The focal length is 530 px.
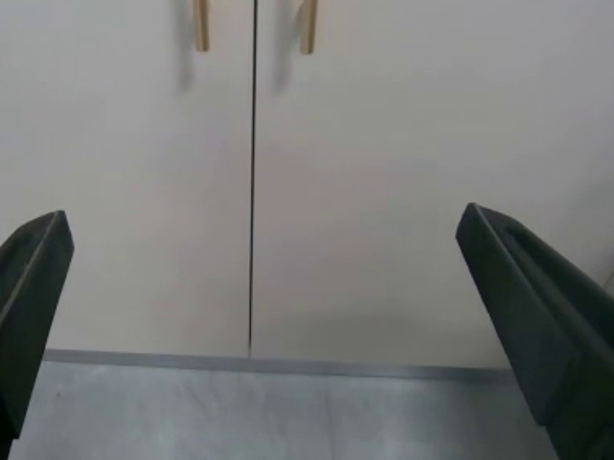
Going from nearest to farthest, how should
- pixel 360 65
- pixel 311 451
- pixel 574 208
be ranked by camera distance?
pixel 360 65, pixel 574 208, pixel 311 451

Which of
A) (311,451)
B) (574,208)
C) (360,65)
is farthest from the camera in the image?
(311,451)

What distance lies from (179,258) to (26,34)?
26.0cm

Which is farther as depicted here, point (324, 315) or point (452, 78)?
point (324, 315)

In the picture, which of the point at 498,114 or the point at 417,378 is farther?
the point at 417,378

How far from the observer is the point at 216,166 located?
0.48 metres

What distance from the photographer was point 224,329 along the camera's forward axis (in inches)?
25.30

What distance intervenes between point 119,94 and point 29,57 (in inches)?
2.92

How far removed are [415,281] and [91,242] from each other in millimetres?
354

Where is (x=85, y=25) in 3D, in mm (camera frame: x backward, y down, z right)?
(-388, -156, -168)

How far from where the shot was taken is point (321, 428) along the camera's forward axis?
2.440ft

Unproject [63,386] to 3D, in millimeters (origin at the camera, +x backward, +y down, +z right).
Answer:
(-734, 230, -357)

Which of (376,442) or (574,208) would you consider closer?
(574,208)

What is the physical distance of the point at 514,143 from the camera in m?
0.50

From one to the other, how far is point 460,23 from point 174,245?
0.33m

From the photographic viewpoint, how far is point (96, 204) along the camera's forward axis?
501mm

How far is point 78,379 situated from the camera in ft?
2.44

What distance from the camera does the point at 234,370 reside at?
78.6cm

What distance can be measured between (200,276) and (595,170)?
15.51 inches

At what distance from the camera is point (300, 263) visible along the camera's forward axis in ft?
1.90

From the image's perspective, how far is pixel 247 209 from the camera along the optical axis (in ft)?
1.71

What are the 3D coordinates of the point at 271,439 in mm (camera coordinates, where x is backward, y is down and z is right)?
(-722, 289, -50)

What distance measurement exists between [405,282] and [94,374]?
47.4 centimetres
